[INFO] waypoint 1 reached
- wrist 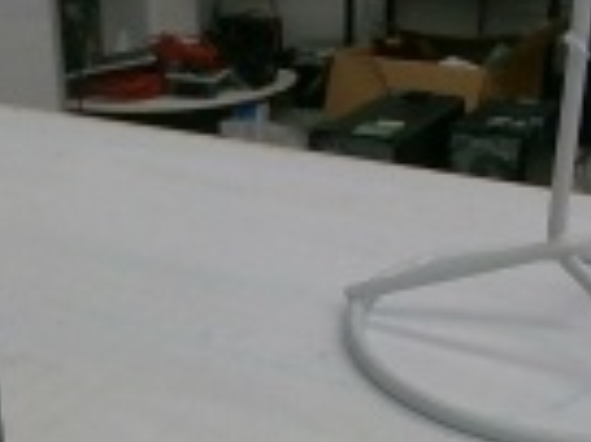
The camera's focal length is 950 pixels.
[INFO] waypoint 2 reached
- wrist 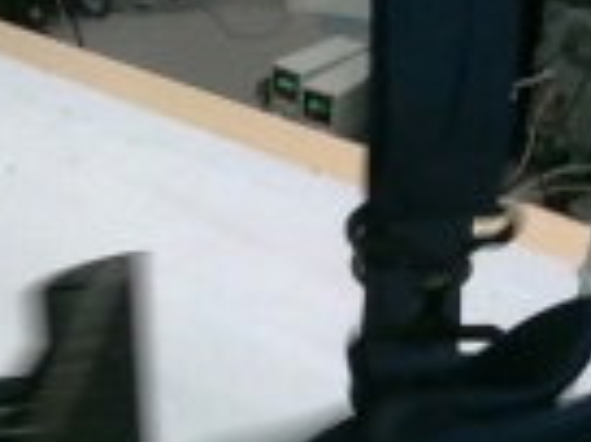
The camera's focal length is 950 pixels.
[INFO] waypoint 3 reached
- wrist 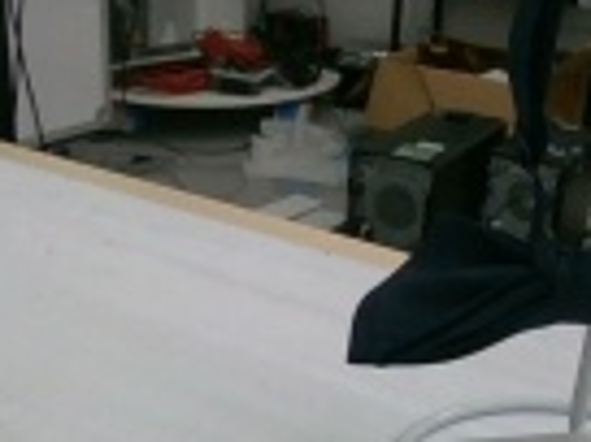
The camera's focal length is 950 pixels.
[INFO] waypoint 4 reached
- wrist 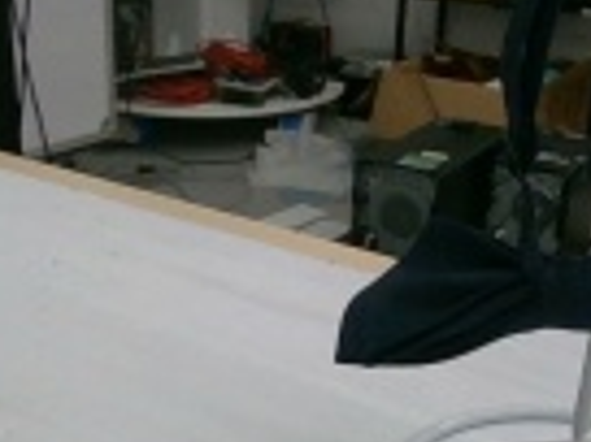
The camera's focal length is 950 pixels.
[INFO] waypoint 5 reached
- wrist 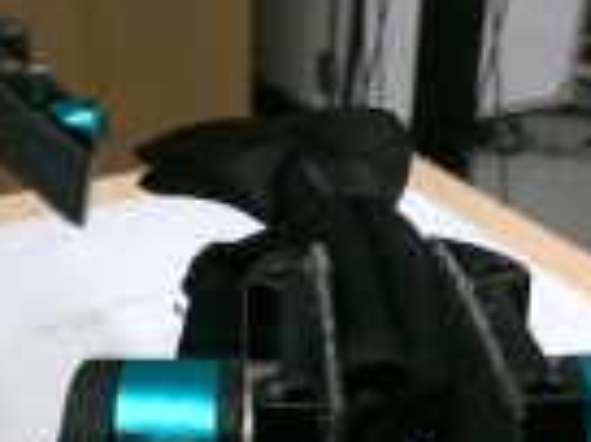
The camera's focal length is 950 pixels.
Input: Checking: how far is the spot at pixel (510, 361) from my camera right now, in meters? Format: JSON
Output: {"estimate_m": 0.09}
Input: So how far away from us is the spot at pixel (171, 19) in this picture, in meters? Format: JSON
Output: {"estimate_m": 2.05}
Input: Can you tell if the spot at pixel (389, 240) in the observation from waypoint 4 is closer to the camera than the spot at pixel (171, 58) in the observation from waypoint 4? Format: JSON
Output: {"estimate": true}
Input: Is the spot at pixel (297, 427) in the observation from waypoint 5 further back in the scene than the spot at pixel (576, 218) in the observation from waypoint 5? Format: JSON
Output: {"estimate": false}
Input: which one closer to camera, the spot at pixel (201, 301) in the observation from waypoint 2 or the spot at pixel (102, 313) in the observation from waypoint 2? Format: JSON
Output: {"estimate": "spot at pixel (102, 313) in the observation from waypoint 2"}
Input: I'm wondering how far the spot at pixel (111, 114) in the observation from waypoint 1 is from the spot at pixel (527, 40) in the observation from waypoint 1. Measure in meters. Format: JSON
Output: {"estimate_m": 1.34}
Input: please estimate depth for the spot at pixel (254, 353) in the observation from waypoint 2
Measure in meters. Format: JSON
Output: {"estimate_m": 0.35}
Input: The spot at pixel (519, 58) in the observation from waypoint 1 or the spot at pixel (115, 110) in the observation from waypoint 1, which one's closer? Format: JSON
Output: {"estimate": "spot at pixel (519, 58) in the observation from waypoint 1"}
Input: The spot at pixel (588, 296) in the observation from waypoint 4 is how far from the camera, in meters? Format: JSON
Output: {"estimate_m": 0.22}
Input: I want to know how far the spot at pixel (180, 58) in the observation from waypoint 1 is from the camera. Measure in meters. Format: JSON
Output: {"estimate_m": 3.13}
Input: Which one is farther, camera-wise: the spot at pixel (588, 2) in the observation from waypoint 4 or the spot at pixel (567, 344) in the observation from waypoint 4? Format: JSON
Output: {"estimate": "spot at pixel (588, 2) in the observation from waypoint 4"}
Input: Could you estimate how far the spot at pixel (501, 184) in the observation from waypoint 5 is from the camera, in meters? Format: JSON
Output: {"estimate_m": 2.46}
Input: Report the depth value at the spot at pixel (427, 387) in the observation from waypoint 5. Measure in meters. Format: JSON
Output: {"estimate_m": 0.10}
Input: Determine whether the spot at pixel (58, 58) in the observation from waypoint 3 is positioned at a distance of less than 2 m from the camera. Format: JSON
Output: {"estimate": false}
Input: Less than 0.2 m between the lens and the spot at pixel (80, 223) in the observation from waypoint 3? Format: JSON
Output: {"estimate": false}
